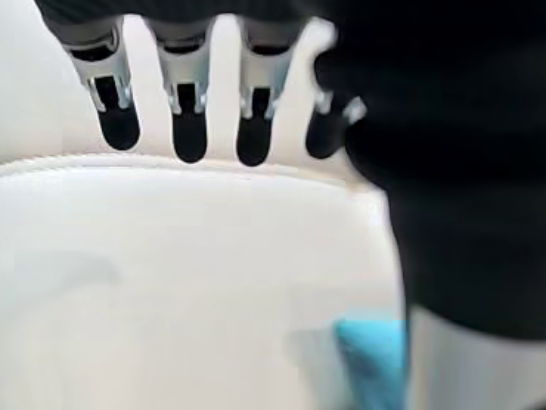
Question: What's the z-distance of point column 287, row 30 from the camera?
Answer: 11.1 centimeters

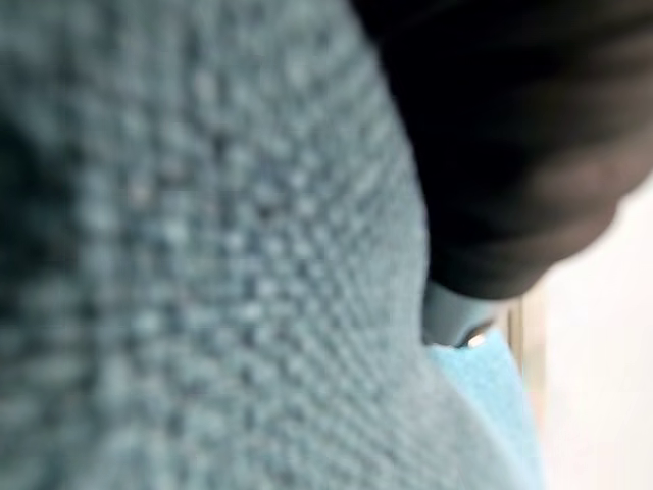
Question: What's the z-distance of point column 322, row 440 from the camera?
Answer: 4.6 centimeters

